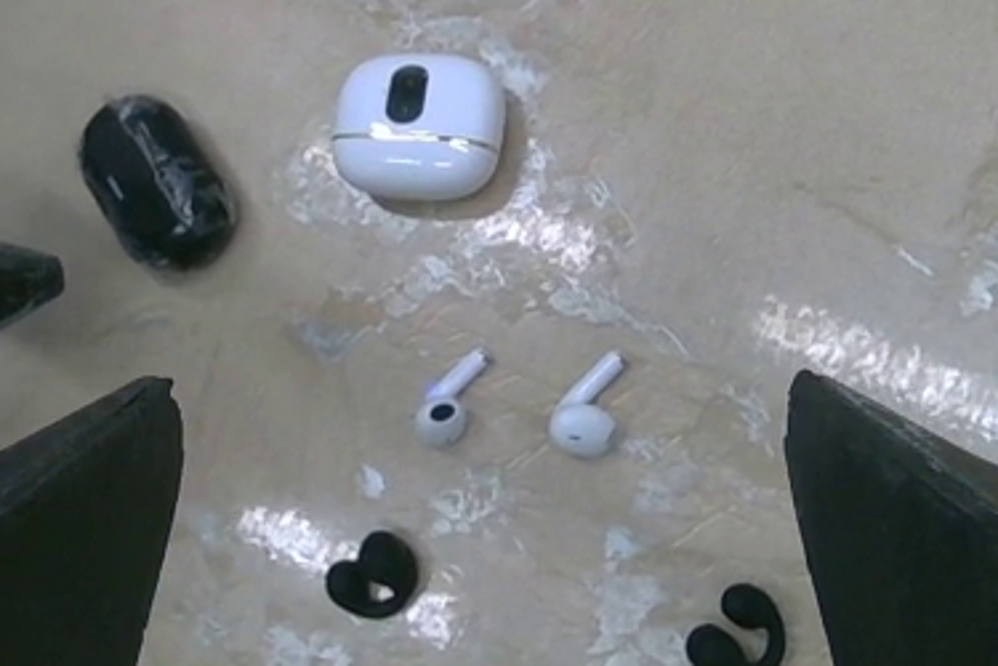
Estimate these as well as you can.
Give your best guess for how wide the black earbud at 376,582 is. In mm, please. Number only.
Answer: 26
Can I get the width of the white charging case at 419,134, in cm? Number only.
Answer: 5.2
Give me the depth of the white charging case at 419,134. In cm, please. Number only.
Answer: 31.0
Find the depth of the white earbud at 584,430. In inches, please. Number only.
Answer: 11.4
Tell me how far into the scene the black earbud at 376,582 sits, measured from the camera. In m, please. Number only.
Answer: 0.300
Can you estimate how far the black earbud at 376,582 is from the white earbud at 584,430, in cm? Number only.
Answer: 7.5
